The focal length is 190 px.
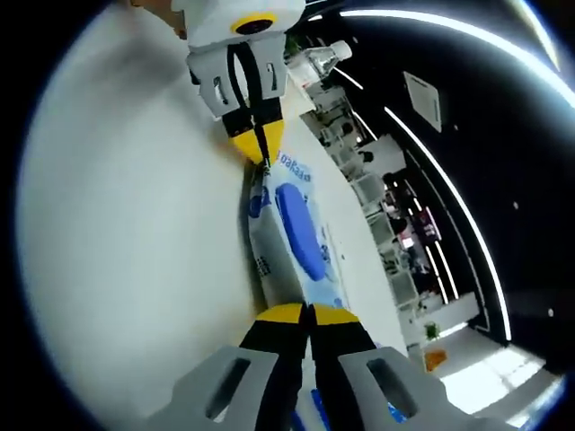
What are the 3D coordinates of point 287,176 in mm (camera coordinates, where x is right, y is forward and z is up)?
(-20, 230, 53)

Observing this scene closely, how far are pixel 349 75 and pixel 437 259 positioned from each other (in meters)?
5.661

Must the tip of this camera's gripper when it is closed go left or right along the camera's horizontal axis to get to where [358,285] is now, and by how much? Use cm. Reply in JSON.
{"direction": "right", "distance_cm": 10.0}

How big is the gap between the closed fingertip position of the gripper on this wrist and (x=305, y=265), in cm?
3.9

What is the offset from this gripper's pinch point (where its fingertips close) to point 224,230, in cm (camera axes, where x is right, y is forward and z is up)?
(-7.0, 0.6, 4.7)

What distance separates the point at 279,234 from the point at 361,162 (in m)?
3.251

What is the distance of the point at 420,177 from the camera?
4.373 meters

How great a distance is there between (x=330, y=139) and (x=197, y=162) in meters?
4.324

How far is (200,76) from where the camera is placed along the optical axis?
109mm

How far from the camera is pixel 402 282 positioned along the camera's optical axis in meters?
2.076

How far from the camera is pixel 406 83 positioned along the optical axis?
239.0cm

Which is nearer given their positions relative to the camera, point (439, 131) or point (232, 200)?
point (232, 200)

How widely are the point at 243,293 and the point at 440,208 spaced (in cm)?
542.6

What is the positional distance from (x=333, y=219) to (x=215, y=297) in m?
0.335

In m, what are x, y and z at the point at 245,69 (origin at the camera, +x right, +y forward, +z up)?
(-0.055, 0.134, 0.142)

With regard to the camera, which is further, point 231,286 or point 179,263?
point 231,286

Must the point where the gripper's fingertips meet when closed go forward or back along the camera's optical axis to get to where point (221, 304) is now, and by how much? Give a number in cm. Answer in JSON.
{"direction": "back", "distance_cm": 2.6}

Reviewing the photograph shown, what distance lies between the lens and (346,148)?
3424 millimetres

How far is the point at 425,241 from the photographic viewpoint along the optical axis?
106.30 inches

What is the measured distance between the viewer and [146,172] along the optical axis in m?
0.088

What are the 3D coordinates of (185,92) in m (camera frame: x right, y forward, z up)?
(-0.127, 0.142, 0.136)

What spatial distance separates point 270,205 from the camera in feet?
0.513

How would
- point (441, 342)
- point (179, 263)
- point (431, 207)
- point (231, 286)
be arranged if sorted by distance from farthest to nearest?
point (431, 207), point (441, 342), point (231, 286), point (179, 263)

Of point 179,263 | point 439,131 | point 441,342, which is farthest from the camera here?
point 441,342

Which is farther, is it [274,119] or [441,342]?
[441,342]

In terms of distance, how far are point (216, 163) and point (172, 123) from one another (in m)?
0.058

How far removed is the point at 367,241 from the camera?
700 mm
